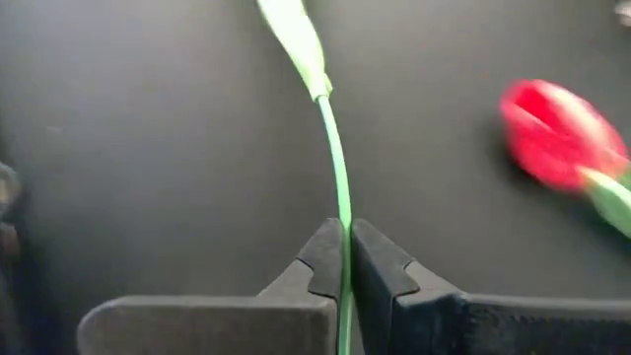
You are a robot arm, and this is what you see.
Is the spot at <178, 215> more than 10 centimetres from where the picture was taken? (Y/N)
Y
By how much does the camera's distance to the spot at <22, 17> exceed its distance to the spot at <605, 139>, in centimetres?
4.3 centimetres
Can you tell how far the spot at <346, 157> is from the camera, in centimetres?
16.1 centimetres
Which lies at the greater depth: the spot at <588, 185> or the spot at <85, 174>?
the spot at <85, 174>
I'd like the distance from the camera to the spot at <21, 274>. Measure in centimetres.
15.7 centimetres
